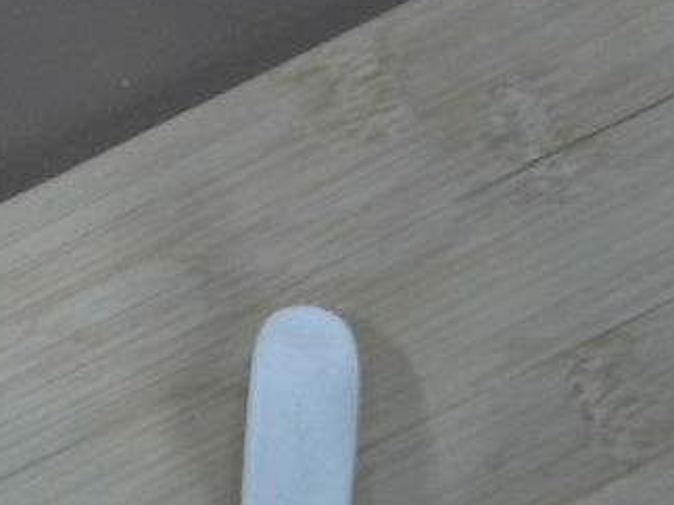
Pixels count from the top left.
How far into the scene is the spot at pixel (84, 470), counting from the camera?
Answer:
16.2 centimeters
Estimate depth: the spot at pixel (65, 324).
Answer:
16.1 centimeters
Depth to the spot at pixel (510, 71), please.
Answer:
16.6 centimeters
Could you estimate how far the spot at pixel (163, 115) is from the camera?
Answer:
17.4 centimeters
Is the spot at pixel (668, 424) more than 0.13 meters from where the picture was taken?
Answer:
Yep
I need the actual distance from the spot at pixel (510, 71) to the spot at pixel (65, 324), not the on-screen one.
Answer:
8.6 centimeters
